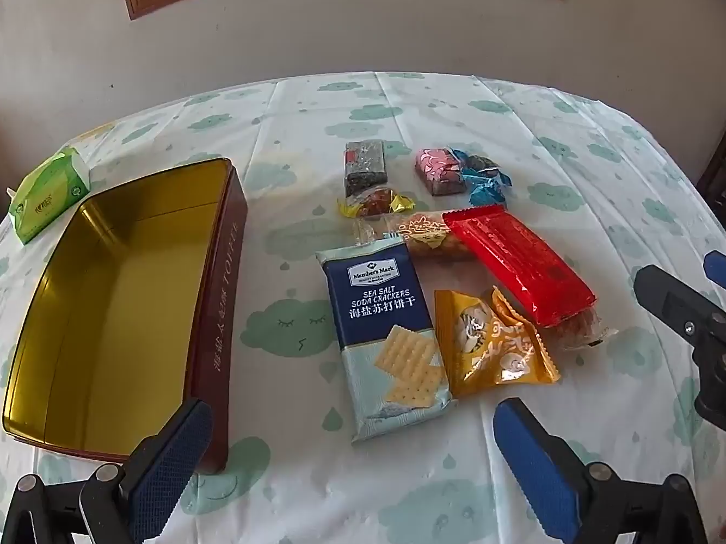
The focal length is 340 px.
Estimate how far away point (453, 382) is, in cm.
18.4
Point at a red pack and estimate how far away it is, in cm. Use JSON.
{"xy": [529, 269], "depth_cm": 18.9}
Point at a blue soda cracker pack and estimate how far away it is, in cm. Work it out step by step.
Location: (393, 365)
Edge pixels: (340, 346), (433, 327)
Apparent span = sqrt((433 - 340)**2 + (346 - 327)**2) = 95 px
Real span ~ 5.4 cm
Distance from the camera = focal length * real span / apparent span = 340 * 5.4 / 95 = 19.3 cm
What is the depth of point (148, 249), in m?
0.27
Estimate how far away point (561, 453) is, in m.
0.07
